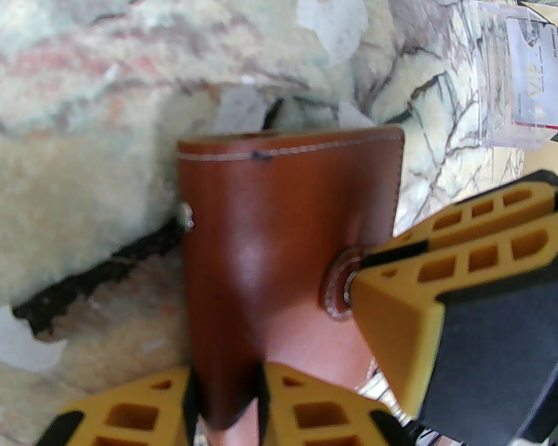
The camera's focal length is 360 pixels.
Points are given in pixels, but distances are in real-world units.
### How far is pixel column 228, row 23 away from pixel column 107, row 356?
8.3 cm

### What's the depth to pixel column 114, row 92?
6.0 cm

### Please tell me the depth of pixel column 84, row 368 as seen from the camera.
6.9 cm

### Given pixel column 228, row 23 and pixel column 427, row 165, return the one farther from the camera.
pixel column 427, row 165

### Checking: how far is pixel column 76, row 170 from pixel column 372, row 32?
10.5 cm

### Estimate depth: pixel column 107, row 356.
7.3 cm

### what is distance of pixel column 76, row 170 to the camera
5.9 cm

